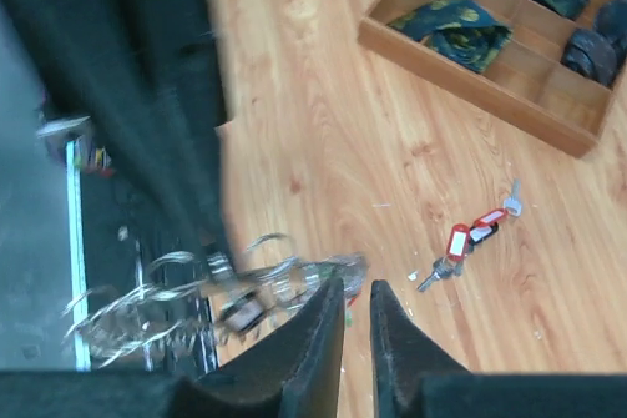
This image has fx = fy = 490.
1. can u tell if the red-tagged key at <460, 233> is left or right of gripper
right
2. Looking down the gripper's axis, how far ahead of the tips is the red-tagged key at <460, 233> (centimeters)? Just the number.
29.2
